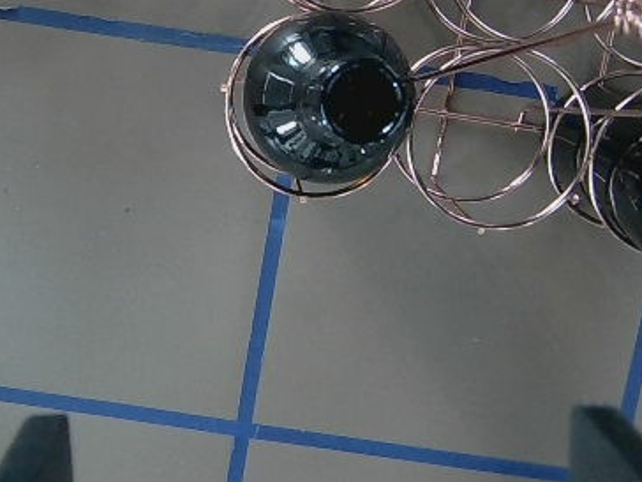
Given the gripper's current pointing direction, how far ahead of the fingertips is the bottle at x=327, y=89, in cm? 8.5 centimetres more.
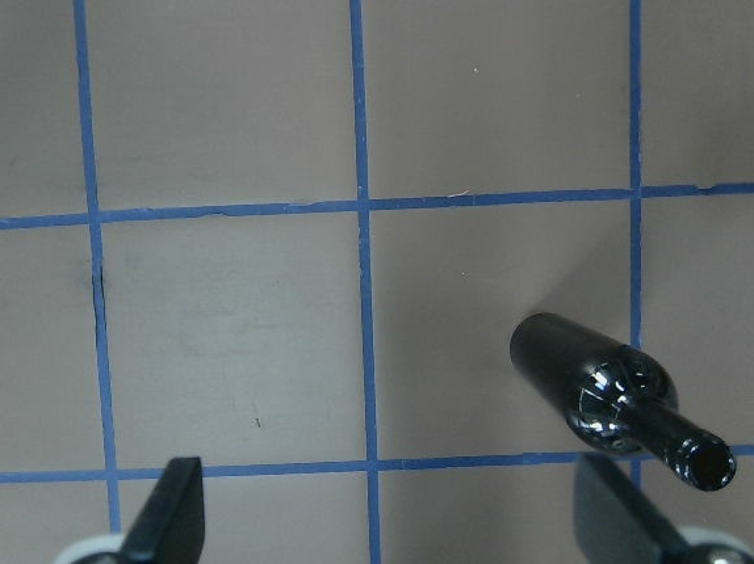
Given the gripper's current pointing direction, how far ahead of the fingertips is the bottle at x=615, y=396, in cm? 20.9 centimetres more.
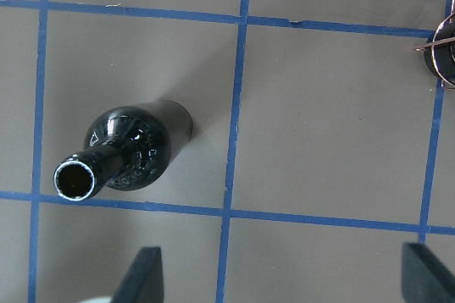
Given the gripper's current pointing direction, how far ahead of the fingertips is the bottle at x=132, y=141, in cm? 15.0 centimetres more.
